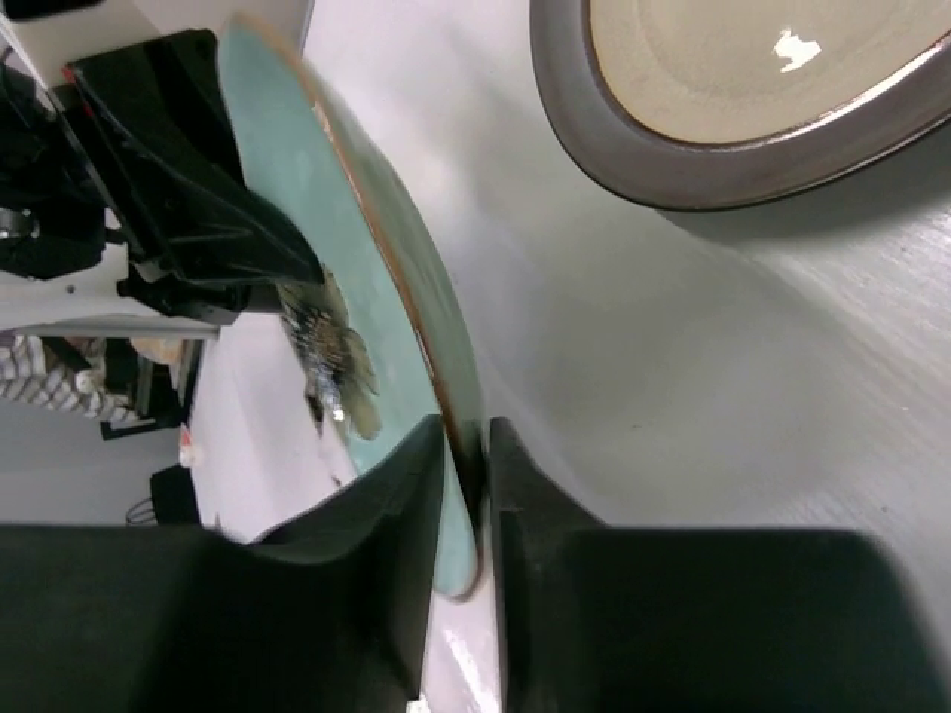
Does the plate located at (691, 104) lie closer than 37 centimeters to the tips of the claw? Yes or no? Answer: yes
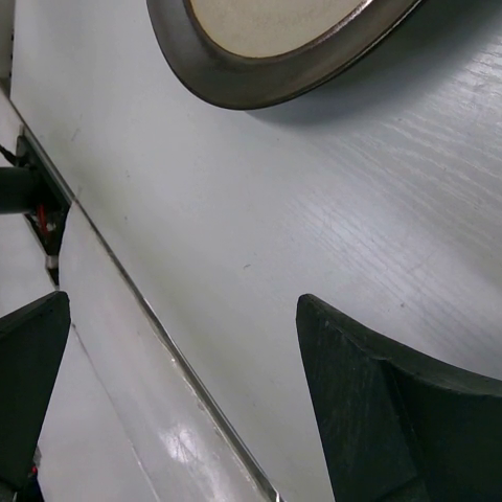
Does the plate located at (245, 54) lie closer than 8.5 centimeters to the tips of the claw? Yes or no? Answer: no
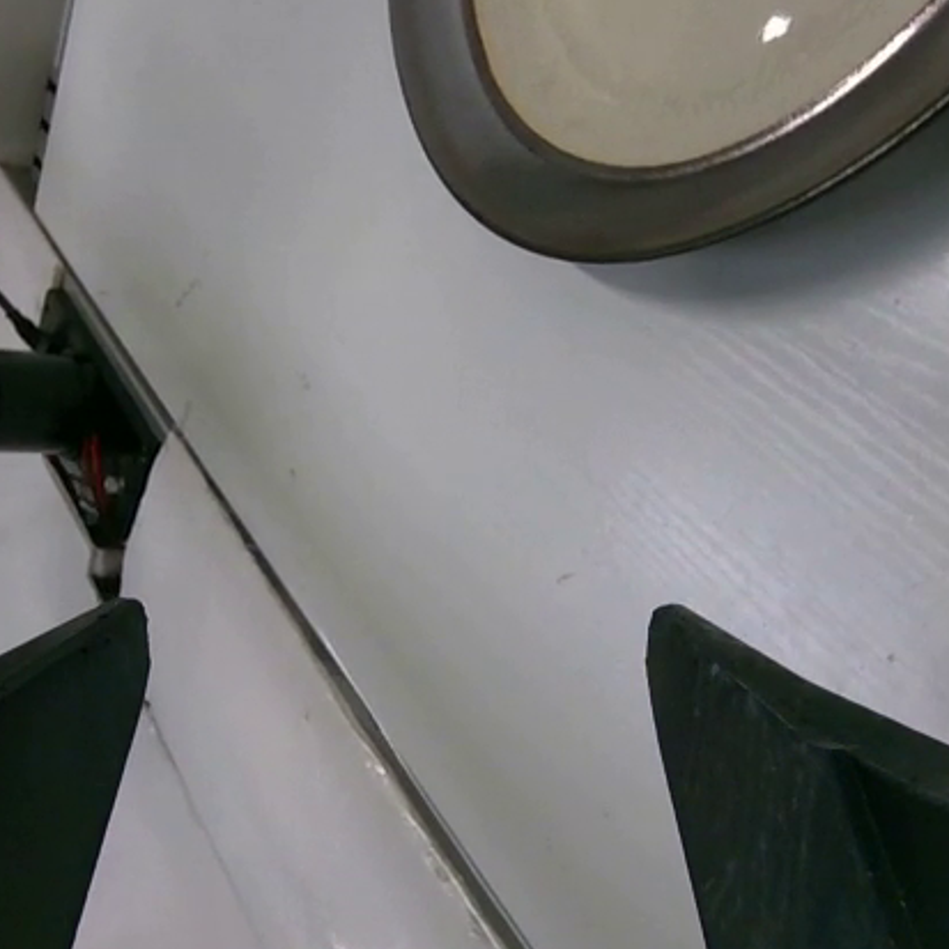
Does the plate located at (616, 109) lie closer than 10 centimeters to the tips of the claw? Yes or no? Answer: no
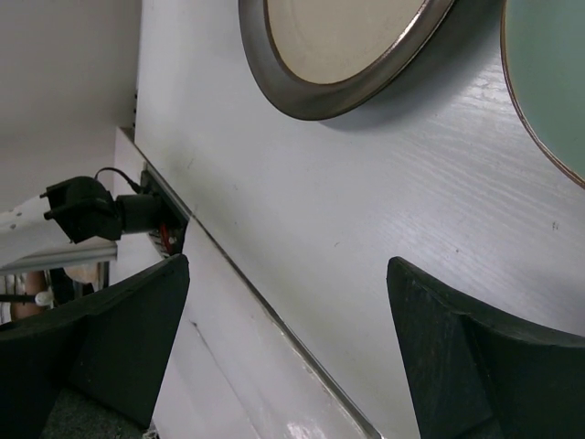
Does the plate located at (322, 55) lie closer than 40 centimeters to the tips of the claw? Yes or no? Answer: yes
